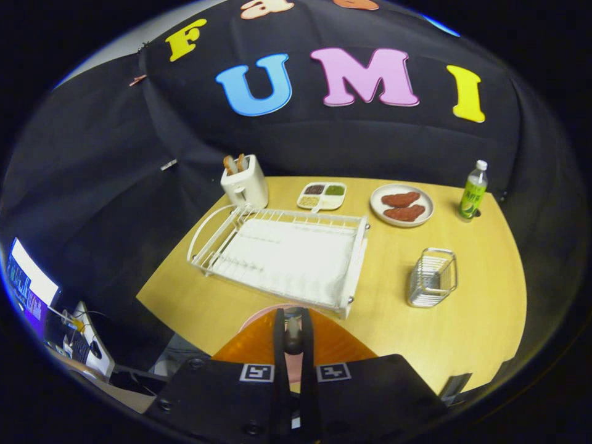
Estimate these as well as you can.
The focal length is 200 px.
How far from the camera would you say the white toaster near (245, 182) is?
605 mm
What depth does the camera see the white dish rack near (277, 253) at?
516 mm
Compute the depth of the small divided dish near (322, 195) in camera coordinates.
682 mm
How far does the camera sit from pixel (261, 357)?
73 mm
